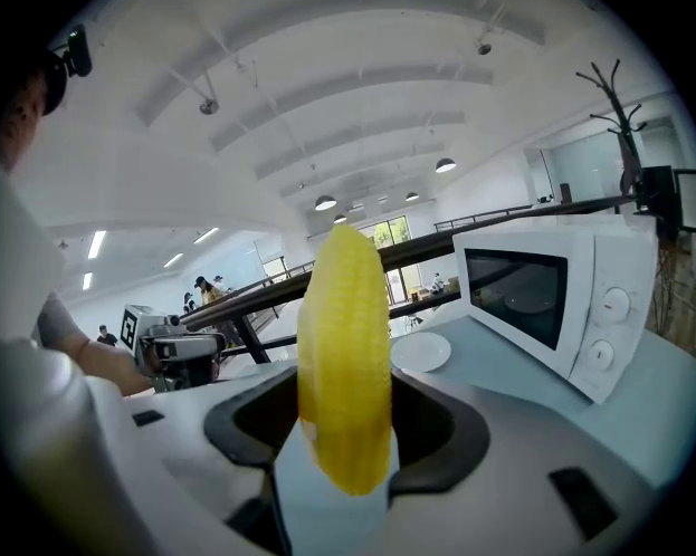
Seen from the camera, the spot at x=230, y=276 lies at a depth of 4.84 metres.
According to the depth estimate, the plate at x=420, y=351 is 0.38 metres from the camera.
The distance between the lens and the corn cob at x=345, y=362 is 0.07 metres.
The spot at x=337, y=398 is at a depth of 0.07 metres.
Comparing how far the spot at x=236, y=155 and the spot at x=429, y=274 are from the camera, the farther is the spot at x=429, y=274.
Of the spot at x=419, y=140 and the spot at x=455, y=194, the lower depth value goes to the spot at x=419, y=140.
